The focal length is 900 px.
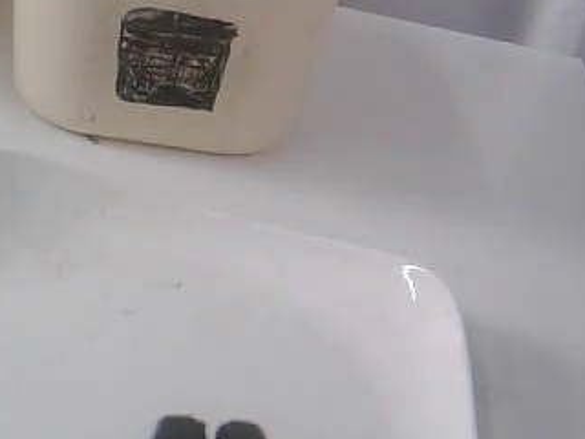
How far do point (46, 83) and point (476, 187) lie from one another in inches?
9.81

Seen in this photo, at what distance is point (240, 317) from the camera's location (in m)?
0.384

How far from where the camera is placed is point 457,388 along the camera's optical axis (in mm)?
370

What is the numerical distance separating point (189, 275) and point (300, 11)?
0.454 ft

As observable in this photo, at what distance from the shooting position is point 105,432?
0.318 m

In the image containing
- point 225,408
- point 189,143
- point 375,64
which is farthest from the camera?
point 375,64

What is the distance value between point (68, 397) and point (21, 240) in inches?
3.61

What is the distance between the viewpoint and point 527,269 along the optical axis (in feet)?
1.558

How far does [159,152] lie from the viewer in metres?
0.482

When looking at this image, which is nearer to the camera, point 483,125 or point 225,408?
point 225,408

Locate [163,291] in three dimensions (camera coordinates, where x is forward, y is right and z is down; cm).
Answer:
(38.6, -5.6, 3.1)

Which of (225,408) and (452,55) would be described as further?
(452,55)

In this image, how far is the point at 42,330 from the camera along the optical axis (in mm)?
350

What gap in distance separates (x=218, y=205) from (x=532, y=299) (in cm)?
16.1

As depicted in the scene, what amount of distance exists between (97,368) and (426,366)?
0.139 meters

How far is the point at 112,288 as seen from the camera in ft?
1.243

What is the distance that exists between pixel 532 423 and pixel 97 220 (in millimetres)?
209

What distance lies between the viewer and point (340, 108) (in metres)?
0.573

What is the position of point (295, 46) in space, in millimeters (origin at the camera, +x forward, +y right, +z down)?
(450, 1, -86)

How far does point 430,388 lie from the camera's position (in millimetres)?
375

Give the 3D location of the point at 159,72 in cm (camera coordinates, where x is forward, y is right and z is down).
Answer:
(44.9, -6.6, -7.4)

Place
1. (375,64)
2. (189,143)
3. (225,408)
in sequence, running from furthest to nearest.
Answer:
(375,64), (189,143), (225,408)

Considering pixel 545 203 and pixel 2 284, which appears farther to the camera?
pixel 545 203
